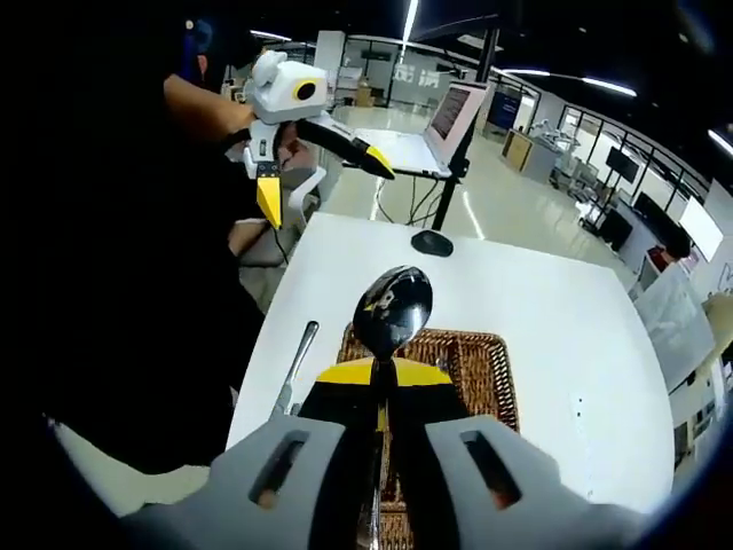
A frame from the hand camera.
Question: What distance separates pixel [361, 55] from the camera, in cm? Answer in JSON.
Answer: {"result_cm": 463.8}

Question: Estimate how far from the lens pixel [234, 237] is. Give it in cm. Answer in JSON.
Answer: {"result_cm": 74.1}

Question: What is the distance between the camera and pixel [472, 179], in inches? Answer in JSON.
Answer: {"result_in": 126.4}

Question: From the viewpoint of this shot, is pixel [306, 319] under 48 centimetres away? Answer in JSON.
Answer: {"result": true}

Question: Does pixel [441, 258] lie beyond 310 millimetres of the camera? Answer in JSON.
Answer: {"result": true}

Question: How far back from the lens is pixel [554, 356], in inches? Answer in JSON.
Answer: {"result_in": 14.6}

